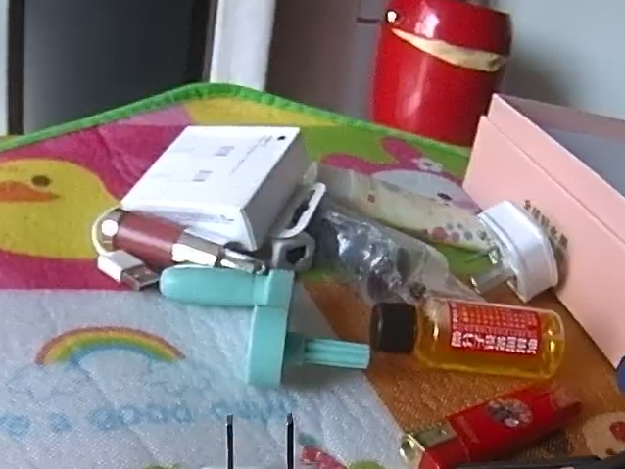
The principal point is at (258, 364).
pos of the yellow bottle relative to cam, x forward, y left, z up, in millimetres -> (281, -75, 3)
